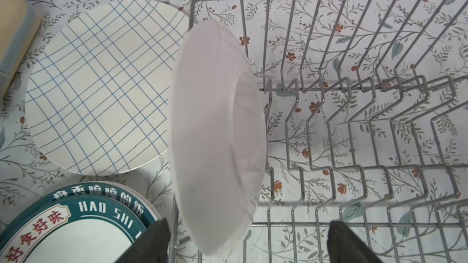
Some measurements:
- right or left: where does the dish rack at (380, 84) have to go to get to the plate at (100, 79)?
- Left.
- Would the gripper's fingertips pass the dish rack at (380, 84) on a forward move of 5.4 inches?
- No.
